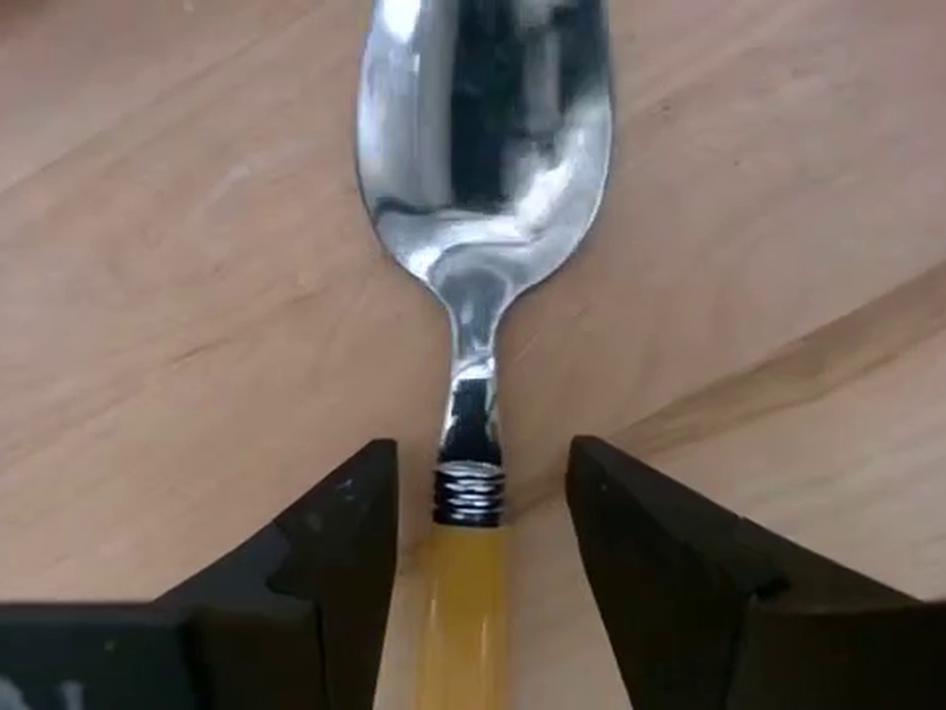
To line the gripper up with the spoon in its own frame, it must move 6 cm up.
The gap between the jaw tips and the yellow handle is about 3 cm.
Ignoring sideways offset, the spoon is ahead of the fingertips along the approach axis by 2 cm.
